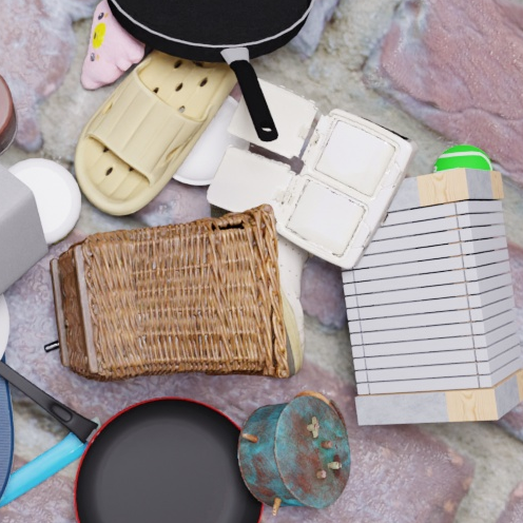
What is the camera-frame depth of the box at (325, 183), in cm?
97.0
